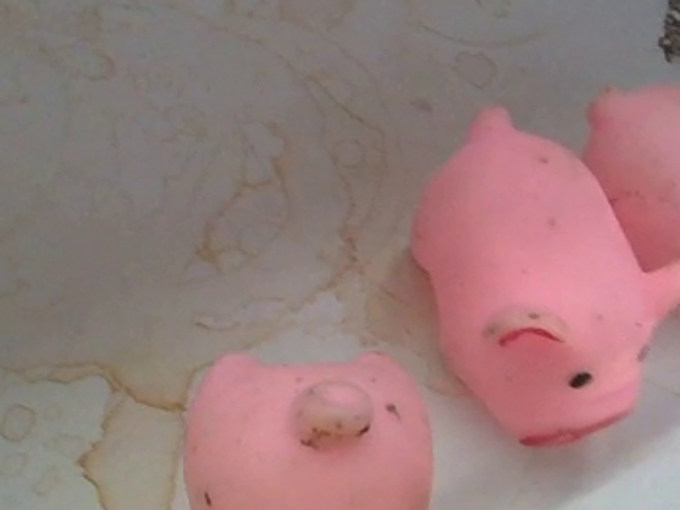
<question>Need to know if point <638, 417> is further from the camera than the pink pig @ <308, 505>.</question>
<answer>Yes</answer>
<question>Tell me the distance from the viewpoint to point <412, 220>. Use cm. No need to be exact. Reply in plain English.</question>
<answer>Point <412, 220> appears at a camera distance of 13 cm.</answer>
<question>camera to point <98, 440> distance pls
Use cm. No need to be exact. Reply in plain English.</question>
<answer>Seen from the camera, point <98, 440> lies at a depth of 11 cm.</answer>
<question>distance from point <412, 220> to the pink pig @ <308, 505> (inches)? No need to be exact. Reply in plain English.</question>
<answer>The estimated distance from the pink pig @ <308, 505> to point <412, 220> is 3 in.</answer>
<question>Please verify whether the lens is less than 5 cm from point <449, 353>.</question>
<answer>No</answer>
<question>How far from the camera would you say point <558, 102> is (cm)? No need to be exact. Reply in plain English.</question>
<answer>Point <558, 102> has a depth from the camera of 15 cm.</answer>
